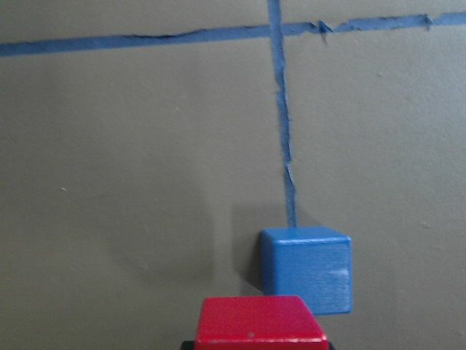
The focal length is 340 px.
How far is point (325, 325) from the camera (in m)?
0.26
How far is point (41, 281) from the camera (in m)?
0.25
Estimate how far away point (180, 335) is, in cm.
25.5
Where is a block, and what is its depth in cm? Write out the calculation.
Location: (234, 322)
Opposite edges: (199, 323), (317, 323)
Apparent size = 317 − 199 = 118 px
Real size ≈ 5.0 cm
Depth = focal length × real size ÷ apparent size = 340 × 5.0 ÷ 118 = 14.4 cm
